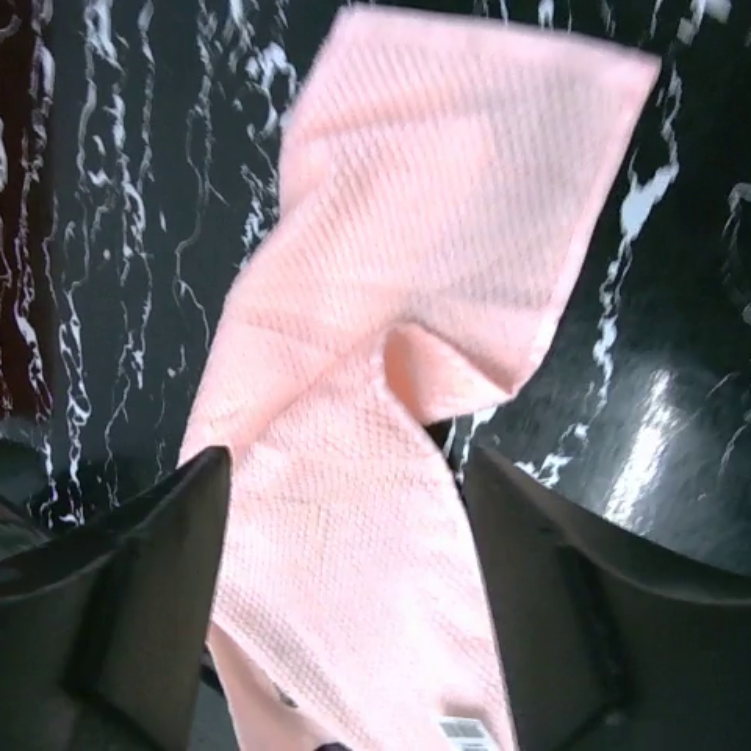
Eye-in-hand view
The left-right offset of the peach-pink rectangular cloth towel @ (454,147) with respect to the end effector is 4.6 cm right.
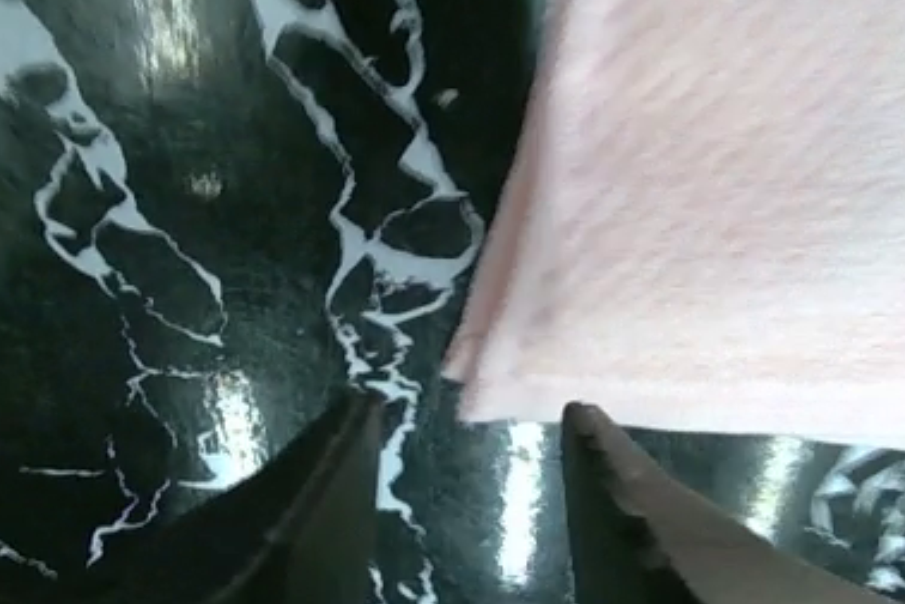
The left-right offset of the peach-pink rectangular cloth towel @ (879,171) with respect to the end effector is 7.1 cm right.
